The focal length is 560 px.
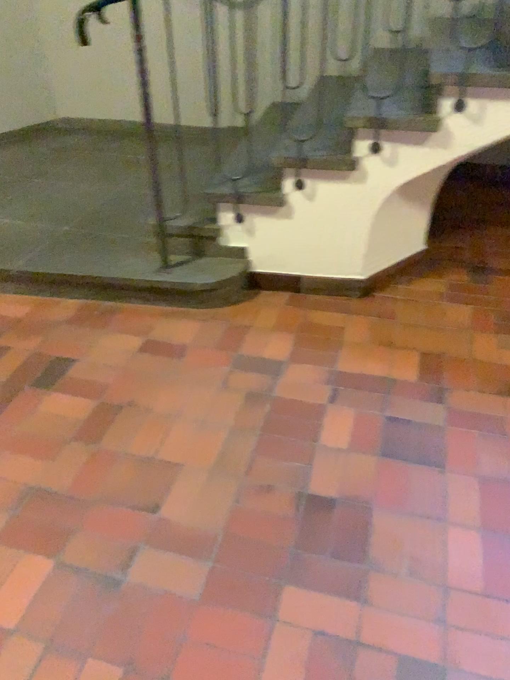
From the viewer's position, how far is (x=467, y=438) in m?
1.89

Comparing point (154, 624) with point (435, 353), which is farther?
point (435, 353)

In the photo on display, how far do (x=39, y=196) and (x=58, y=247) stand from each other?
2.46 feet

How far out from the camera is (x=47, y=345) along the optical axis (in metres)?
2.35

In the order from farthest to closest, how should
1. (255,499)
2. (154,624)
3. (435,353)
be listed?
1. (435,353)
2. (255,499)
3. (154,624)

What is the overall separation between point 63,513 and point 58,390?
57cm

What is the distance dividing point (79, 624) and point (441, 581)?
93cm

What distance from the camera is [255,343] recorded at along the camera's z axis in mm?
2357

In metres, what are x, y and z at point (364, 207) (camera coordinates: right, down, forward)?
(0.47, -0.54, 2.40)

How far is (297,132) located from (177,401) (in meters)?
1.69

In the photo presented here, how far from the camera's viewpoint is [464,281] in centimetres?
273

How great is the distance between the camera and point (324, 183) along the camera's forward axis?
93.2 inches

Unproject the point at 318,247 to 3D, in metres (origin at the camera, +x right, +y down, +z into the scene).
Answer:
(0.30, -0.39, 2.56)

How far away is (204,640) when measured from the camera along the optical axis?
1.35m

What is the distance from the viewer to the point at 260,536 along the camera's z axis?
5.23ft

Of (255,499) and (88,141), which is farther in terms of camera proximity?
(88,141)

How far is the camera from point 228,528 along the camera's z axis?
1.62 m

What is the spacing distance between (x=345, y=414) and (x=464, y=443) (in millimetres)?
405

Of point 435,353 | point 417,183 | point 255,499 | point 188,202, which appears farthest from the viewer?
point 188,202

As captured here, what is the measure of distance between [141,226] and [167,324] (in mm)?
719

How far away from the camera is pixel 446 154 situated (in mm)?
2193

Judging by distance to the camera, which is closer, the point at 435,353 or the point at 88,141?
the point at 435,353

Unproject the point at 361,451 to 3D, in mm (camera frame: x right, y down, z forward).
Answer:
(353, 391, 1851)
